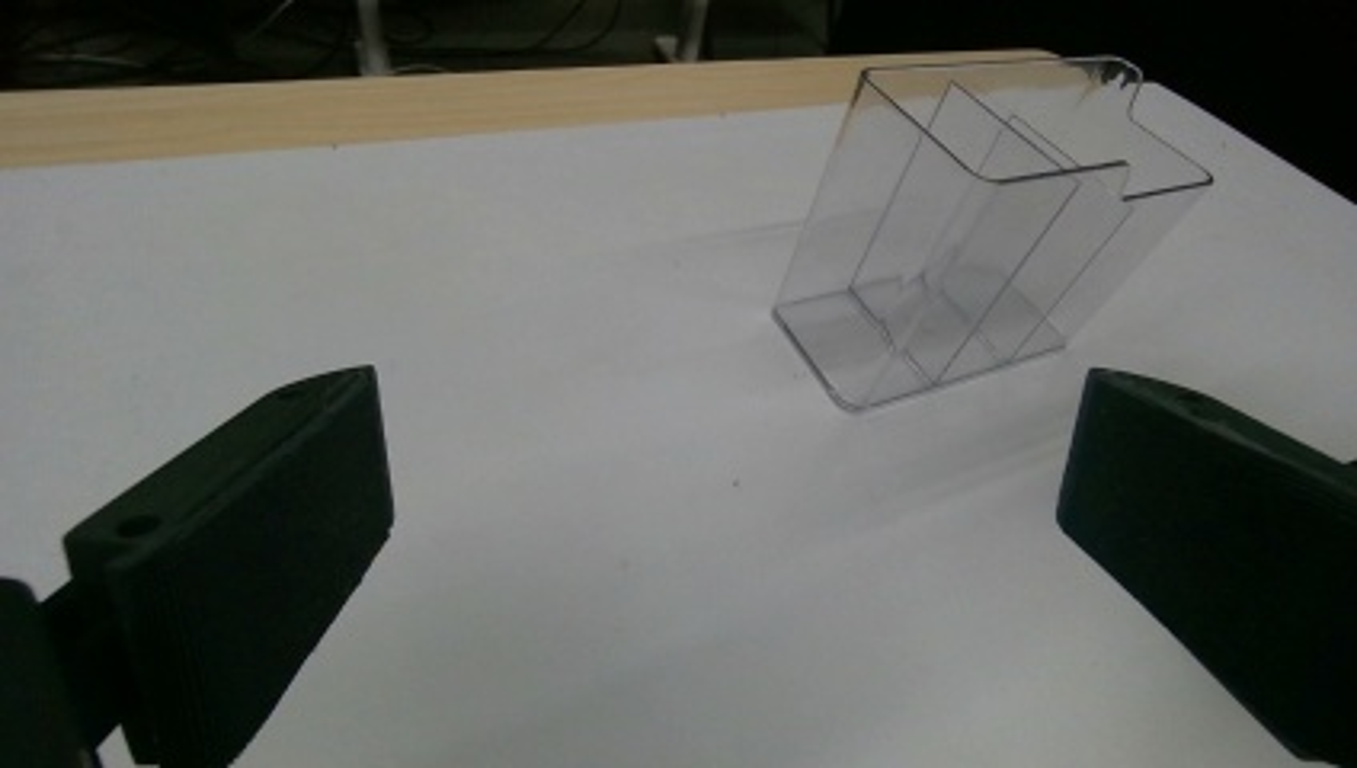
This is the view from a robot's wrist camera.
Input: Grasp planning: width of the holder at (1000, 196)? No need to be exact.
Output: 16 cm
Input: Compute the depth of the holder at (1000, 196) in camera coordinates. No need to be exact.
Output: 19 cm
